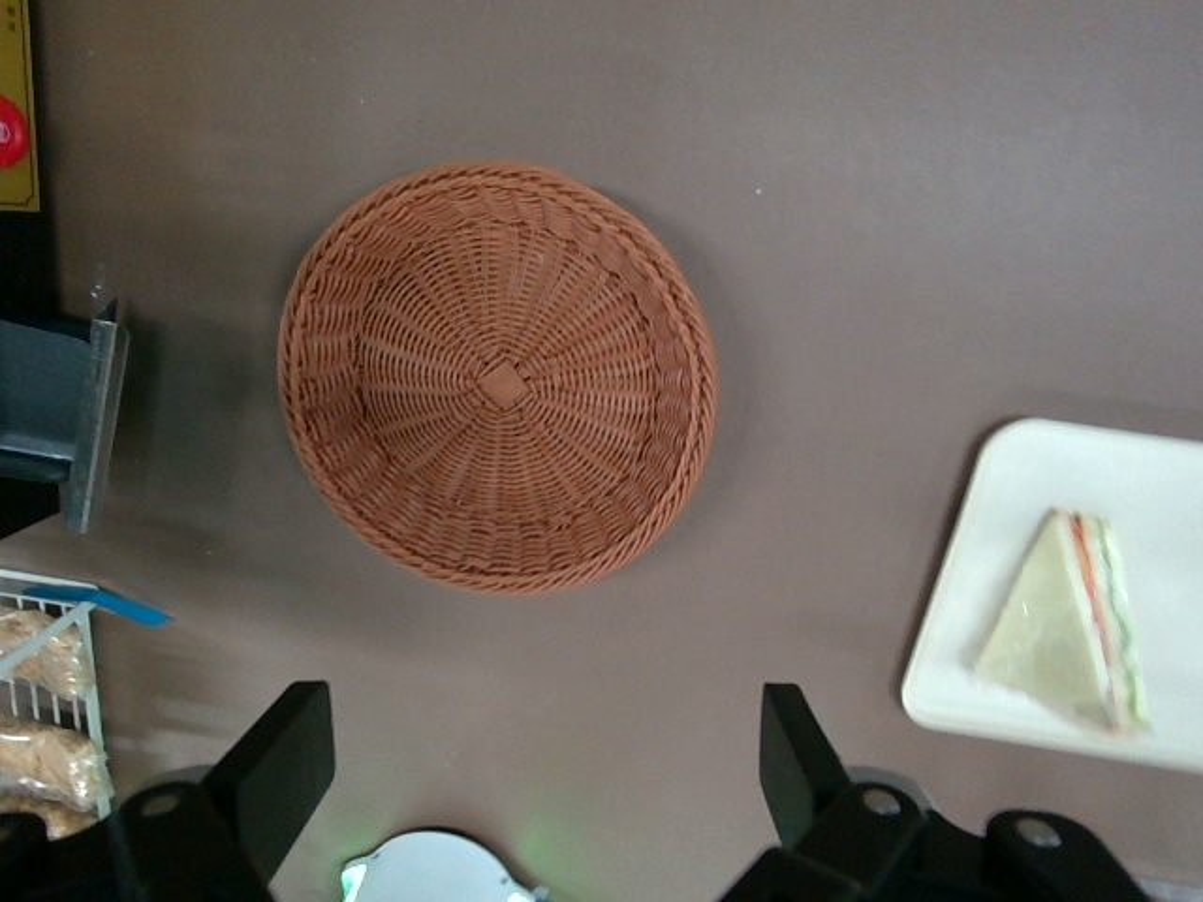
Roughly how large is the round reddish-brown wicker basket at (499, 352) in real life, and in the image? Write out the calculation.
Physical size ~ 29.2 cm
Edge pixels: (279, 377), (715, 377)
Size in pixels = 715 - 279 = 436 px
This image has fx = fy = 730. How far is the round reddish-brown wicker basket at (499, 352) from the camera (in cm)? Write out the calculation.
Distance = focal length * physical size / size in pixels = 730 * 29.2 / 436 = 48.9 cm
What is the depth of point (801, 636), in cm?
58.9
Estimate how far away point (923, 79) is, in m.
0.447
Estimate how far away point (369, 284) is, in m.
0.499
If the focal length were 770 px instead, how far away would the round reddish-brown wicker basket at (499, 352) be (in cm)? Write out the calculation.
Distance = focal length * physical size / size in pixels = 770 * 29.2 / 436 = 51.6 cm
